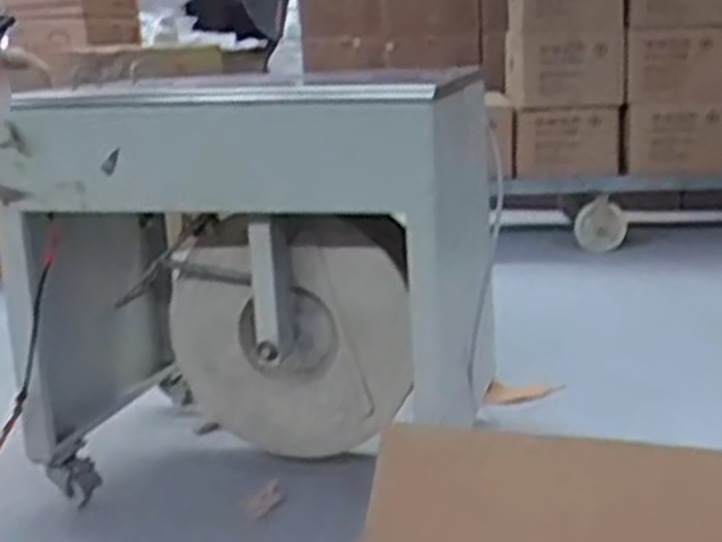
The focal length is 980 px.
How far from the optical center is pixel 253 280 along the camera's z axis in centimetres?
166.2

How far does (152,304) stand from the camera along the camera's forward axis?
207.4 centimetres

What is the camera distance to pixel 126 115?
1.554m

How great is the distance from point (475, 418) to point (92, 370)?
30.86 inches

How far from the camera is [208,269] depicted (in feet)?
5.708

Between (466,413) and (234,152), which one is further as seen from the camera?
(466,413)

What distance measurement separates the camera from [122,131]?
1561 mm

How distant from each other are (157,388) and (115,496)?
15.35 inches

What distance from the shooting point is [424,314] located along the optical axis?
5.823ft

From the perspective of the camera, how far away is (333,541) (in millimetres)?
1782

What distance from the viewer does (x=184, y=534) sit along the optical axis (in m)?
1.799

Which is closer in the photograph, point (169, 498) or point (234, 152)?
point (234, 152)

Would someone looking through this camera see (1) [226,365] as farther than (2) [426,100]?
Yes

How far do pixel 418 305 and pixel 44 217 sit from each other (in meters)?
0.656

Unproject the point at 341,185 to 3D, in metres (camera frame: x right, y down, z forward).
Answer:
(-0.031, -0.135, 1.552)

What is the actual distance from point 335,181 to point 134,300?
69.0 centimetres

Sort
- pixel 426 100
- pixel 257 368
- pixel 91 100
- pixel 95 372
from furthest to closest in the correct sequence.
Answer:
1. pixel 95 372
2. pixel 257 368
3. pixel 91 100
4. pixel 426 100

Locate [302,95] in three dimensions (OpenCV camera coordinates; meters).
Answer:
(-0.086, -0.258, 1.442)

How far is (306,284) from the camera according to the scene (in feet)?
5.611

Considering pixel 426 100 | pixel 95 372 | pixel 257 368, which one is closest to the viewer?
pixel 426 100

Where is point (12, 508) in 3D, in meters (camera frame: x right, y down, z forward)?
(-0.585, 0.398, 1.696)

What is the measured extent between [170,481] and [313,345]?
0.385 metres

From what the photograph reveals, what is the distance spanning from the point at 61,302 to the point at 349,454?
0.635 metres
